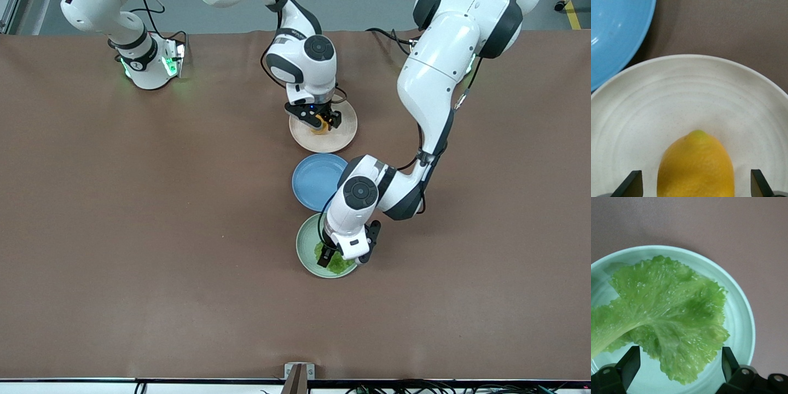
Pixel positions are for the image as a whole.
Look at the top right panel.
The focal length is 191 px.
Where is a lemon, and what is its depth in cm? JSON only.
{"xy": [696, 179], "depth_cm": 12.9}
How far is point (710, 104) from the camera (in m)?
0.164
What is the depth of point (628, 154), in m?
0.177
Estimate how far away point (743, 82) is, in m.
0.153
